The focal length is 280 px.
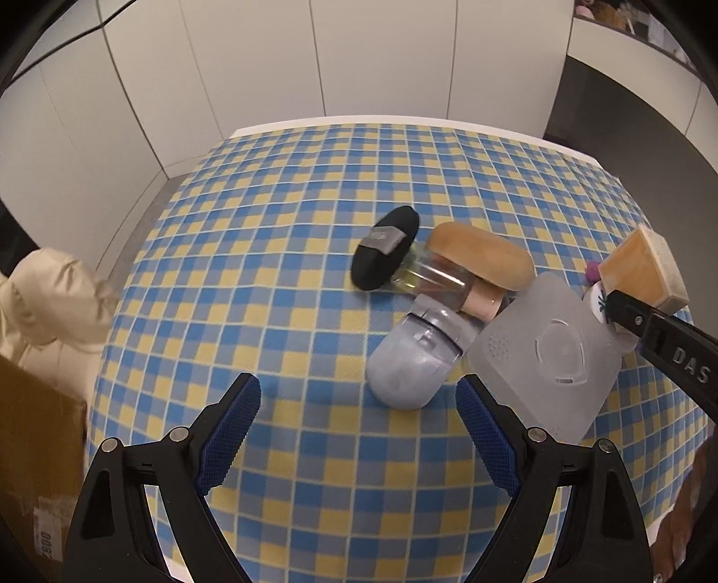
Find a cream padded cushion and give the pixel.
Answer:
[50, 296]

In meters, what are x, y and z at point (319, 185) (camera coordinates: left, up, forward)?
(0.032, 0.098, 0.213)

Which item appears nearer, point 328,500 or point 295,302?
point 328,500

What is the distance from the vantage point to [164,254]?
0.190m

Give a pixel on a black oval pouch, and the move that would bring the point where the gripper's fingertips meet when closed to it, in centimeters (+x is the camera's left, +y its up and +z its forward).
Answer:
(386, 254), offset (-1.4, 5.7, -0.7)

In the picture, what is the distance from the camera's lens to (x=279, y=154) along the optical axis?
9.73 inches

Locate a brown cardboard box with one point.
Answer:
(32,449)

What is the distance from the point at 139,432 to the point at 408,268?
0.638 ft

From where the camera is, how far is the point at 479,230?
0.137 metres

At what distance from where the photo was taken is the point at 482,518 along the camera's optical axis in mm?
95

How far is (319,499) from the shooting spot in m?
0.107

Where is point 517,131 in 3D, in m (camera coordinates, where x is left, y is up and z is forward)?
(-0.649, 0.700, 0.816)

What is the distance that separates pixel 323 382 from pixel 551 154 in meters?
0.361

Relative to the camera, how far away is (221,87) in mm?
716

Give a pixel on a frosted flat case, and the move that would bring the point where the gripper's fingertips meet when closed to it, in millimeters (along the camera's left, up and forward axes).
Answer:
(552, 354), offset (-99, 9, -18)

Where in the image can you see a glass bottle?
(431, 276)

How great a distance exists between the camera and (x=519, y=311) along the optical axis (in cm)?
12.2

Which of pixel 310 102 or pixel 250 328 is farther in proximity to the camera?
pixel 310 102

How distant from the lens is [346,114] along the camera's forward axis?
867 mm

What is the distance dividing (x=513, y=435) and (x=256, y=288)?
15.8 centimetres

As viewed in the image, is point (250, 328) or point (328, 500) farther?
point (250, 328)

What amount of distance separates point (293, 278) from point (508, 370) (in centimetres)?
13.3

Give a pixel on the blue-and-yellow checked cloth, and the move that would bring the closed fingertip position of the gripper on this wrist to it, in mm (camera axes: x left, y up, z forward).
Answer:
(269, 278), offset (55, 51, 39)
